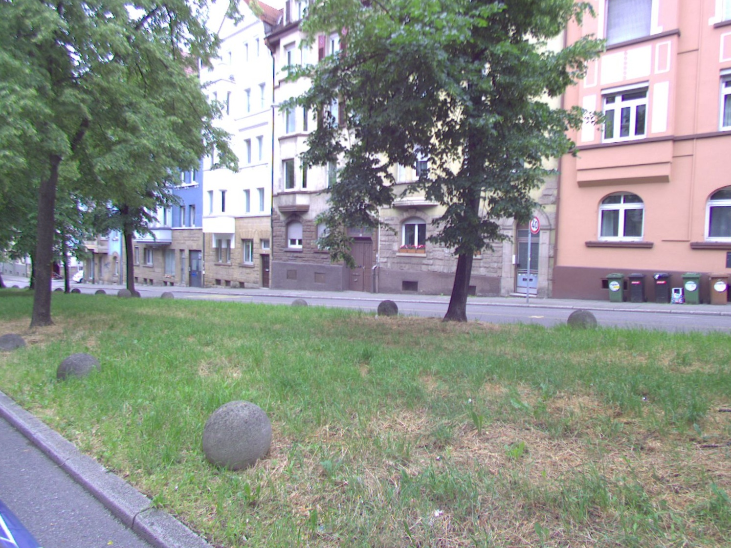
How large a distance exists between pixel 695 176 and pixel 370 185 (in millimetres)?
12476

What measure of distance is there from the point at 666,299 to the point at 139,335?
1458 centimetres

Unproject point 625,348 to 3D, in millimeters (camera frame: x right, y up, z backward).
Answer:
(3340, -925, -6178)

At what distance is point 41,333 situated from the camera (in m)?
10.3

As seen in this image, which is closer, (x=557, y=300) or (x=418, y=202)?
(x=557, y=300)

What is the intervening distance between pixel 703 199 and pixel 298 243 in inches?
798

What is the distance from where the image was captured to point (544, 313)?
13695 mm

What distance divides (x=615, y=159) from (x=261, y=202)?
21.9 metres

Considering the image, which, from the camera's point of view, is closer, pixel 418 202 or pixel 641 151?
pixel 641 151

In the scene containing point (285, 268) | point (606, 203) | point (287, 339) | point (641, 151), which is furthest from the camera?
point (285, 268)

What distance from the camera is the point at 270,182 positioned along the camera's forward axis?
30.2 meters

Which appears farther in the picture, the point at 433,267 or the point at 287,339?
the point at 433,267

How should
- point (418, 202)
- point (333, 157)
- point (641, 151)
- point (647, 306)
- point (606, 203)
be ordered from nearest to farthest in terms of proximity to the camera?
point (333, 157), point (647, 306), point (641, 151), point (606, 203), point (418, 202)

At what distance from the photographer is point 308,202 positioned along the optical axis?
27.6 meters

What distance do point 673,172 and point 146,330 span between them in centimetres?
1560

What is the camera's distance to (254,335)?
26.2ft

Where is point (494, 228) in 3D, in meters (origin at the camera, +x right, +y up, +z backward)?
(2.11, 0.72, -7.91)

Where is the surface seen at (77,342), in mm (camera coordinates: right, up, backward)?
(-5183, -1200, -8971)

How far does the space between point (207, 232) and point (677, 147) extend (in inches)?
1096

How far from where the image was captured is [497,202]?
740 cm

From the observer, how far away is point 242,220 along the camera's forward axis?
3254 centimetres

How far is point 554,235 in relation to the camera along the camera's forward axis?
1787 centimetres

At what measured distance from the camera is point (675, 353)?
18.6ft
